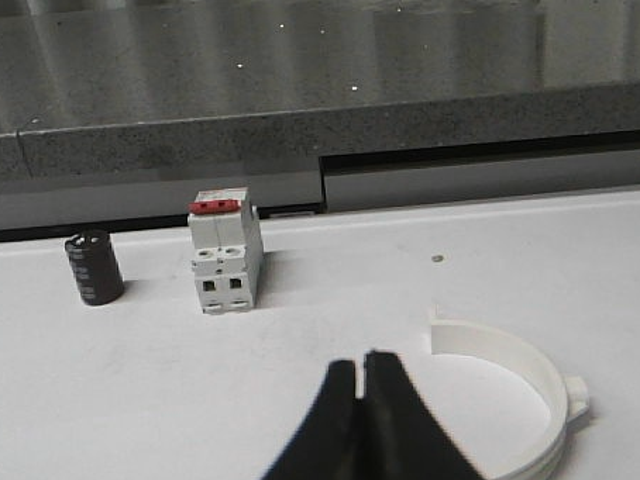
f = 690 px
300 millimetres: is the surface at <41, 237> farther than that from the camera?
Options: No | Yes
Yes
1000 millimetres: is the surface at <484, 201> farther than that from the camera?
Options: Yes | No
No
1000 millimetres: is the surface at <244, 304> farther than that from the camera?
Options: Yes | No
No
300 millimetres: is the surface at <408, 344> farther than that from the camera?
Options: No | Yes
Yes
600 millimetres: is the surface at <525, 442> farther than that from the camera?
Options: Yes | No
No
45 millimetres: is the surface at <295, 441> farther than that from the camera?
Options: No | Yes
Yes
